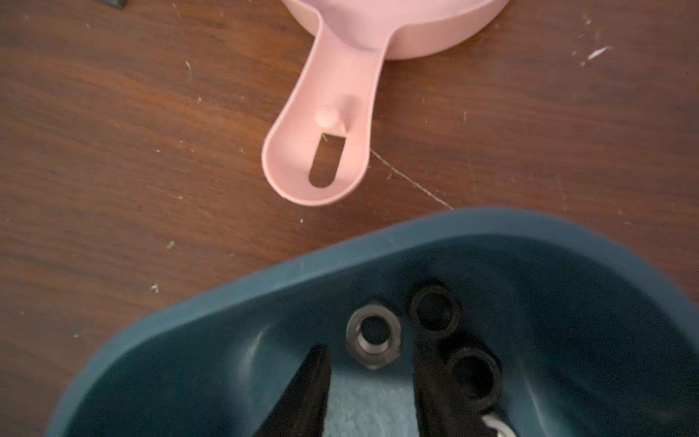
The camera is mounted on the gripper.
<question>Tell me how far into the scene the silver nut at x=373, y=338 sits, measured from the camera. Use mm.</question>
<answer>113</answer>
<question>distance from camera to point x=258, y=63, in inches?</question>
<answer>5.6</answer>
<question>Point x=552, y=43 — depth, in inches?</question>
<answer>5.0</answer>
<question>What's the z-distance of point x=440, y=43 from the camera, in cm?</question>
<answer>12.1</answer>
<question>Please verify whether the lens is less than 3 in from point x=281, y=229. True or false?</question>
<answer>false</answer>
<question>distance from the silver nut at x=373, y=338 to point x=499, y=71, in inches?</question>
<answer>5.5</answer>
